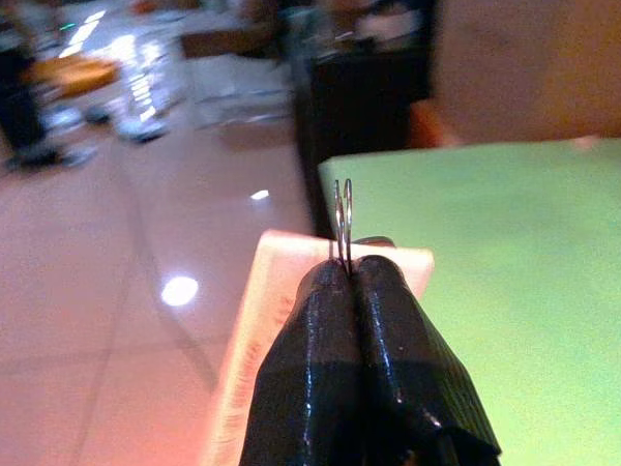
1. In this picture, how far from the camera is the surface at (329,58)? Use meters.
about 0.832m
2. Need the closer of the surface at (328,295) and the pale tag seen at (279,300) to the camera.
the surface at (328,295)
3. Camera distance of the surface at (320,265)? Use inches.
about 3.6in
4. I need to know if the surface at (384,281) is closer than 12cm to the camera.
yep
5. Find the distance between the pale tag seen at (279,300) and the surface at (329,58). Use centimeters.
about 79.9cm
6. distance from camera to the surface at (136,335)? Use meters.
about 0.935m
